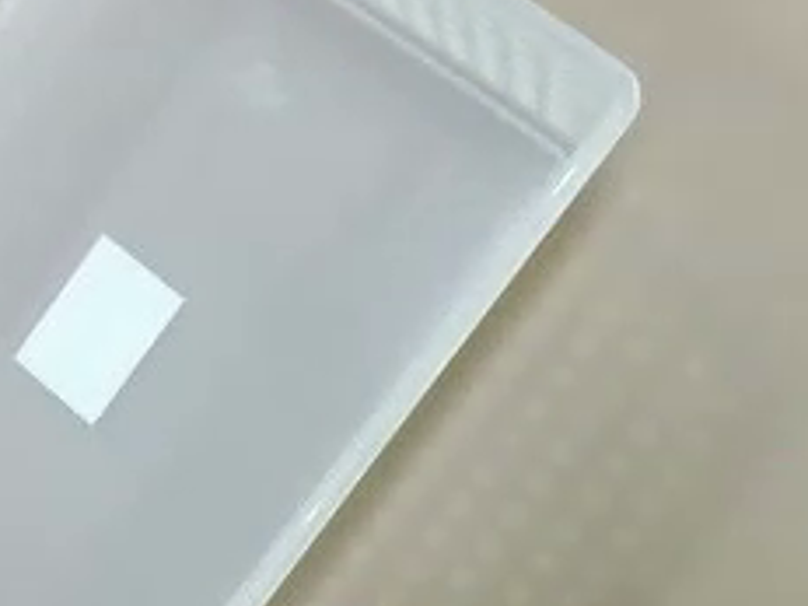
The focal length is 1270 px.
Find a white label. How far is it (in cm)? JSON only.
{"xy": [110, 310], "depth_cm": 39.2}
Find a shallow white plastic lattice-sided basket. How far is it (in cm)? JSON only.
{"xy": [152, 145], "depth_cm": 38.5}
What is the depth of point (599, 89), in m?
0.29
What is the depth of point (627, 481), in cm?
36.5
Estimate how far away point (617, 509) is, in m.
0.37
